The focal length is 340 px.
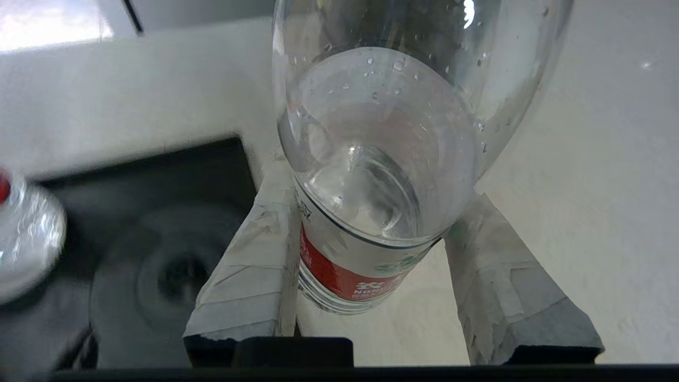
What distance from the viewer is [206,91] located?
1.295ft

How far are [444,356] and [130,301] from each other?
0.245 metres

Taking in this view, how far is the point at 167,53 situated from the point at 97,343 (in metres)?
0.334

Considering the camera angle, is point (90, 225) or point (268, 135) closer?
point (90, 225)

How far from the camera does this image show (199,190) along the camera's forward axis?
0.320m

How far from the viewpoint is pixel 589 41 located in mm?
521

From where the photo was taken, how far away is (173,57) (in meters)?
0.417

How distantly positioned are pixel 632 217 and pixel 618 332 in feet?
0.435

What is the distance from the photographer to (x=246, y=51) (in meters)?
0.439

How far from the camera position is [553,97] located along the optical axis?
17.57 inches

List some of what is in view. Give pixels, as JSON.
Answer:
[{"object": "bottle", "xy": [371, 159]}]

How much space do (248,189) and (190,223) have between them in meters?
0.060

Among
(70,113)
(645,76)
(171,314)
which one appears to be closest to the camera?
(171,314)

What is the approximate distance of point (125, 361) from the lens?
0.234 m

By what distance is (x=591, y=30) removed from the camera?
1.764ft

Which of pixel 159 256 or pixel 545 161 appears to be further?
pixel 545 161

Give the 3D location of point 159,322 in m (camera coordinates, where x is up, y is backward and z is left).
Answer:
(-0.096, -0.249, 0.133)

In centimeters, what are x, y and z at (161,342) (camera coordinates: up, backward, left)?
(-10.8, -24.3, 12.9)
